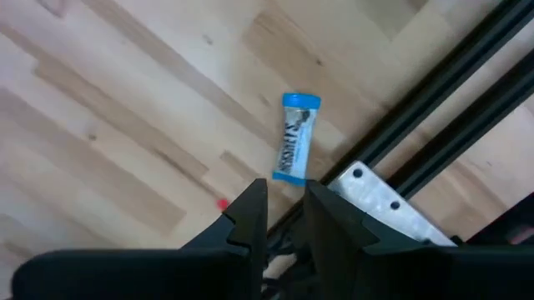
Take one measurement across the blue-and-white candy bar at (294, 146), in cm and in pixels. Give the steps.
True span ≈ 9.0 cm
Opposite edges: (290, 183), (302, 93)
Span in pixels = sqrt((302 - 290)^2 + (183 - 93)^2) = 91 px
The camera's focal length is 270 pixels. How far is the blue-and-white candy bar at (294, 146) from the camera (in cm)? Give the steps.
Depth = focal length * true span / span in pixels = 270 * 9.0 / 91 = 26.7 cm
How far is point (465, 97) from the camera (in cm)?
25.2
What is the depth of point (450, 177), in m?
0.280
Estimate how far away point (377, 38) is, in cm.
23.8
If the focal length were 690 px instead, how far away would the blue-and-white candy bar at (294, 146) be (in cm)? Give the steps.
Depth = focal length * true span / span in pixels = 690 * 9.0 / 91 = 68.2 cm
